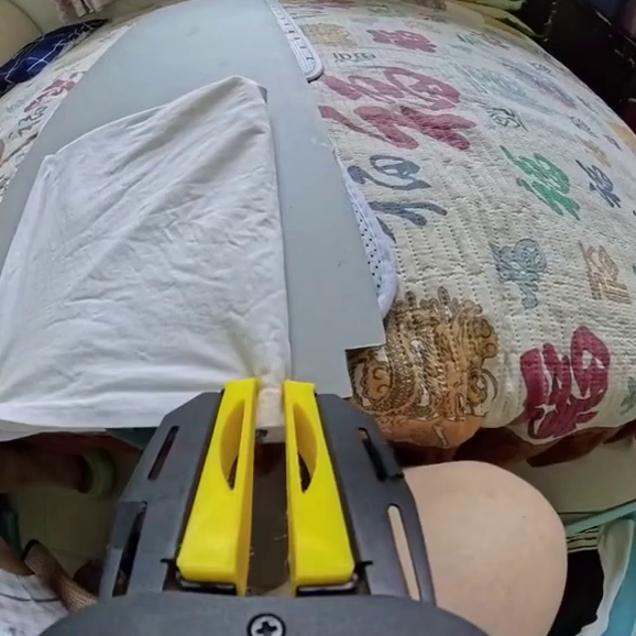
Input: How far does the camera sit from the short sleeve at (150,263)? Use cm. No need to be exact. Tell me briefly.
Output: The range from the camera to the short sleeve at (150,263) is 24 cm.
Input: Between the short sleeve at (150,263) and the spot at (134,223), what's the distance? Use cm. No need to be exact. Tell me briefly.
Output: Going straight from the short sleeve at (150,263) to the spot at (134,223) covers 6 cm.
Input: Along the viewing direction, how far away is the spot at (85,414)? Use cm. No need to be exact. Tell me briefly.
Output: In this image, the depth of the spot at (85,414) is roughly 18 cm.
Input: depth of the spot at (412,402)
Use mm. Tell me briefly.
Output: From the lens, the spot at (412,402) is about 256 mm away.
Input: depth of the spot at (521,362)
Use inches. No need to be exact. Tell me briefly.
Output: The spot at (521,362) sits 10 in from the camera.
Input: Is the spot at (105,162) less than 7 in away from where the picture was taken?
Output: no
